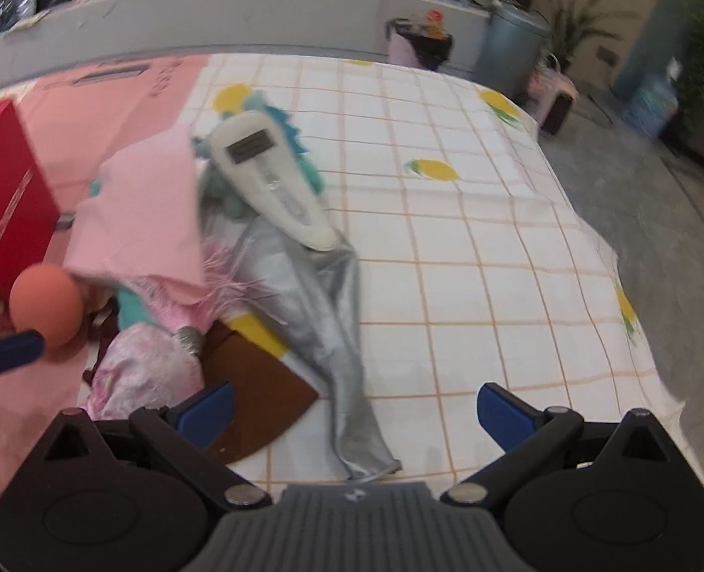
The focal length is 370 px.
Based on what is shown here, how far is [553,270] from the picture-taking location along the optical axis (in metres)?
0.28

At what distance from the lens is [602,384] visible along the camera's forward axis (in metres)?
0.23

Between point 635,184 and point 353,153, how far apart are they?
153.7cm

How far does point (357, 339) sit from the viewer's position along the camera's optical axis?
0.22 m

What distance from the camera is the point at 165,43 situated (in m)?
1.21

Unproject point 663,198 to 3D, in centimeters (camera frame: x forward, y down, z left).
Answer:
(125.6, -40.9, -141.4)

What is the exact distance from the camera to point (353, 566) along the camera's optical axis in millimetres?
38

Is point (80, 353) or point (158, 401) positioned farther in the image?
point (80, 353)

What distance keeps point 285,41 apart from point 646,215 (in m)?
1.59

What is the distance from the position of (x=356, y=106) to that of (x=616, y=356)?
1.119 ft

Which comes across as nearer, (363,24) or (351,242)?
(351,242)

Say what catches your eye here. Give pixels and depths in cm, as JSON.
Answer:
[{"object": "orange ball", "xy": [46, 302], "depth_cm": 16.2}, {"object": "brown felt sheet", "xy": [256, 388], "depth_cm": 19.9}, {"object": "pink mat", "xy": [110, 101], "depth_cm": 32.8}, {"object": "white slipper", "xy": [272, 181], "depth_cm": 25.0}, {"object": "shiny pink pouch", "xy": [145, 369], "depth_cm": 15.6}, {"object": "checked lemon-print tablecloth", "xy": [465, 237], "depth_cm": 28.4}]

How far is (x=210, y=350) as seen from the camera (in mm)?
204

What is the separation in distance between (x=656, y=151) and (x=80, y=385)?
251.6 centimetres

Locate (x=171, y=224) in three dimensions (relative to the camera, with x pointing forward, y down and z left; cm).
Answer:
(20.1, -3.6, 10.5)

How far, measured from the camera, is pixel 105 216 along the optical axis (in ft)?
0.64

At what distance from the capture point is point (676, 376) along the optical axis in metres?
0.75

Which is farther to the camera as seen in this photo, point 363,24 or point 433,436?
point 363,24
